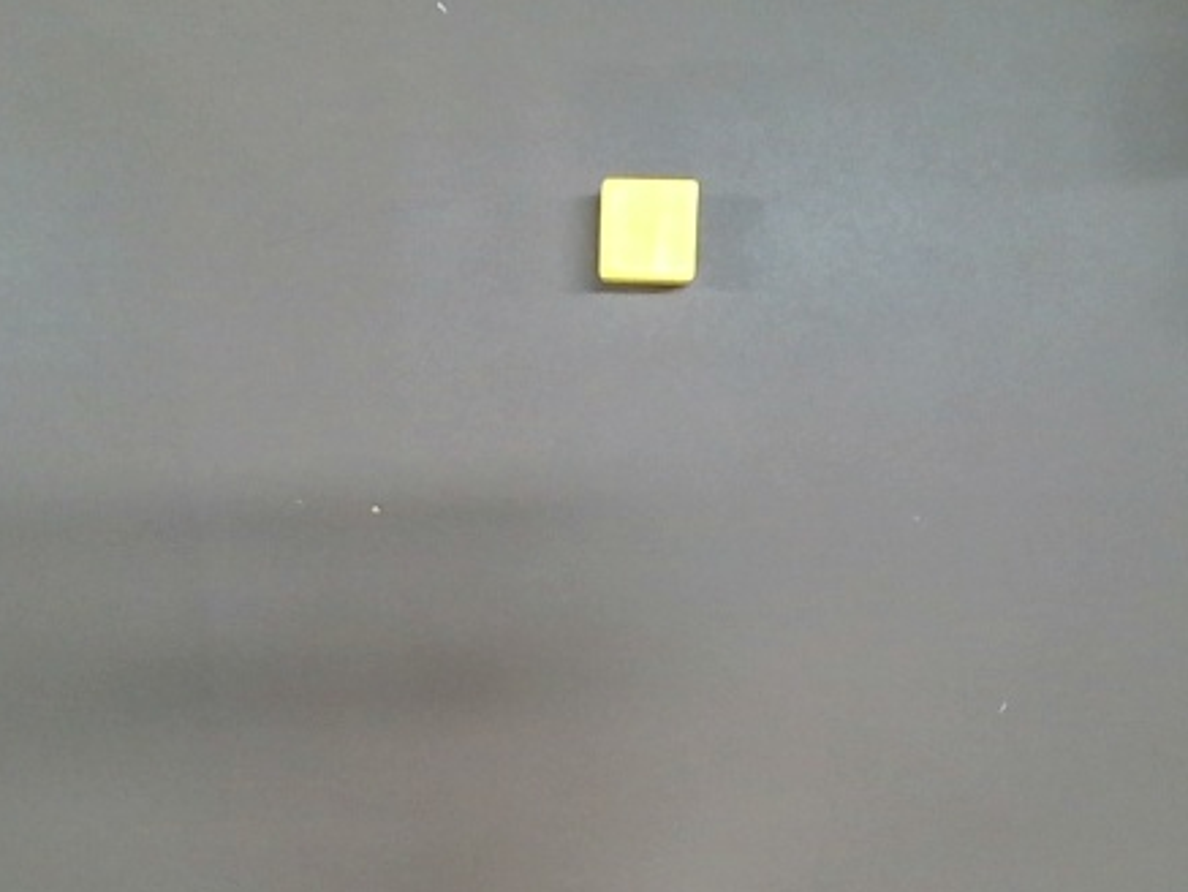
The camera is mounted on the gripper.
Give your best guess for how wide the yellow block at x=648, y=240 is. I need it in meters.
That'd be about 0.049 m.
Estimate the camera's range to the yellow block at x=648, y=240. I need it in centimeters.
Its depth is about 54.1 cm.
